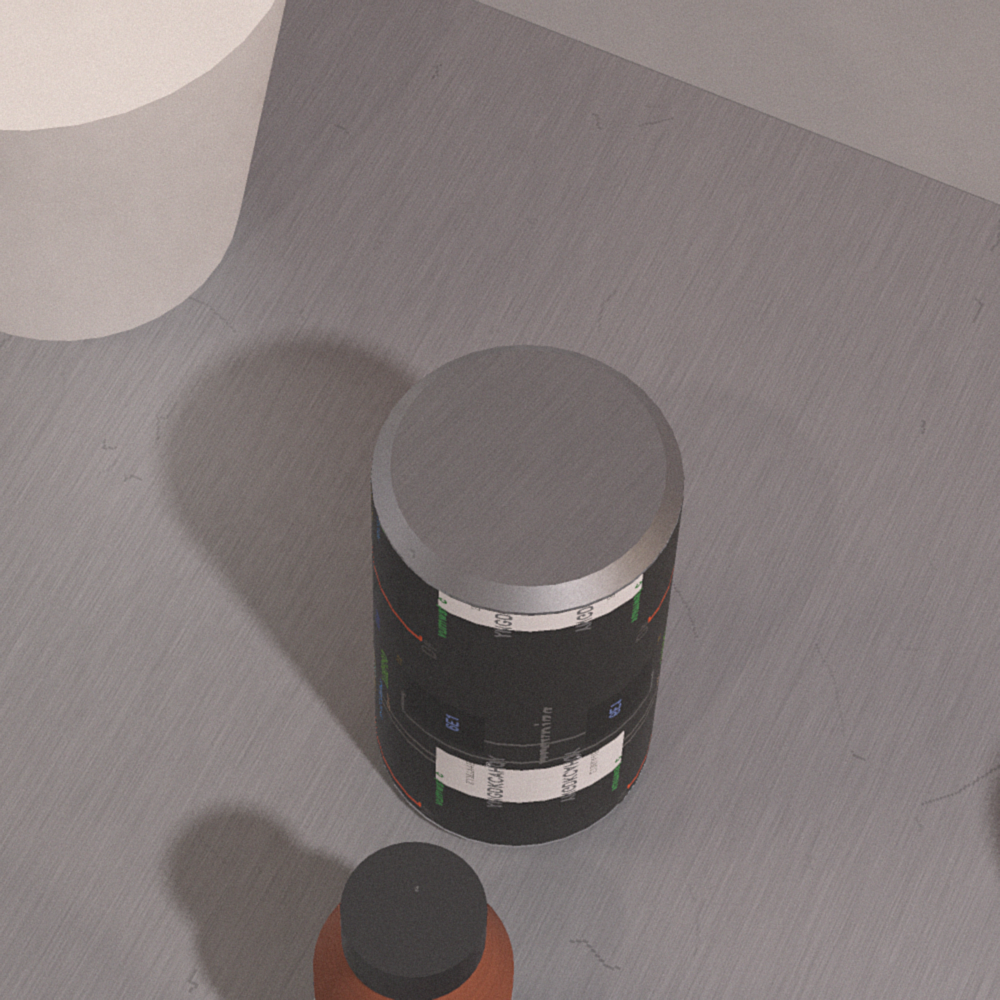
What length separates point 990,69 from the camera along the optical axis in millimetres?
1714

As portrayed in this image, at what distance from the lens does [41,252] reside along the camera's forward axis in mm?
833

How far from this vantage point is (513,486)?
720mm

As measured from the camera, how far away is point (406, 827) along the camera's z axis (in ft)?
2.671

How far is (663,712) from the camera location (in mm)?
831

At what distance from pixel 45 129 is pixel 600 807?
0.662ft

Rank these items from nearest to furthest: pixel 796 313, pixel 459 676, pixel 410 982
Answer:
pixel 410 982
pixel 459 676
pixel 796 313

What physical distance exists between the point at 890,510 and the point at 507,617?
179 mm

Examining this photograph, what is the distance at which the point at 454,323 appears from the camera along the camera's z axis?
88.7 cm

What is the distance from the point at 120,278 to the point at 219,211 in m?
0.030

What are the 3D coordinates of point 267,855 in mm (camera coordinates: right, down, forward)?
(-55, 83, 810)

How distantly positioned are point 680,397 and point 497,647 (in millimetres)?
170

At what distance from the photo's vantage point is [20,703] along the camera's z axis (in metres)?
0.828

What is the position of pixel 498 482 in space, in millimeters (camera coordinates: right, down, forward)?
(0, -4, 721)

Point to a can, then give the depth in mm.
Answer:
(521, 590), 708 mm

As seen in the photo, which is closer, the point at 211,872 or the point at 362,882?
the point at 362,882

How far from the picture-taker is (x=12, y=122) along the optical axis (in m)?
0.774

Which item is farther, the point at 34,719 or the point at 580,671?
the point at 34,719
